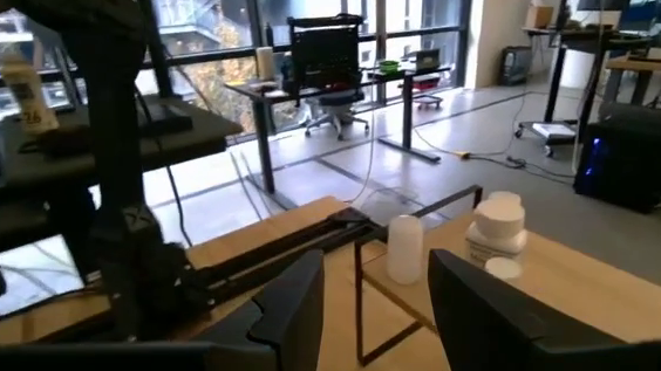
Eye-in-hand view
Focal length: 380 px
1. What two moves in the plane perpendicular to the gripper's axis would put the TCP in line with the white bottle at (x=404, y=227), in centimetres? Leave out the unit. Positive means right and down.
[4.4, 9.4]
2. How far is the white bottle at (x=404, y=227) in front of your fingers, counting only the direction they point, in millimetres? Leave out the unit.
228
